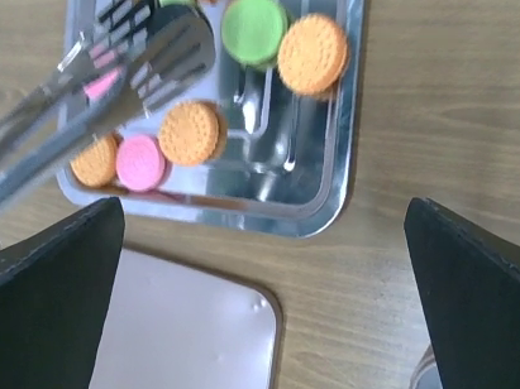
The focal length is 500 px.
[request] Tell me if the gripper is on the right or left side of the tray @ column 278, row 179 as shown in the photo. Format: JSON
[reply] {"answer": "left"}
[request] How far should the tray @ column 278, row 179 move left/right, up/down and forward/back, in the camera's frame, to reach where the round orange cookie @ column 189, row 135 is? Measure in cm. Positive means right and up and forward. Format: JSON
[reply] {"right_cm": -6.2, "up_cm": 3.1, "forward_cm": 2.1}
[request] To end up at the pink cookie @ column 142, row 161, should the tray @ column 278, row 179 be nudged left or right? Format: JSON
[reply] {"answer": "left"}
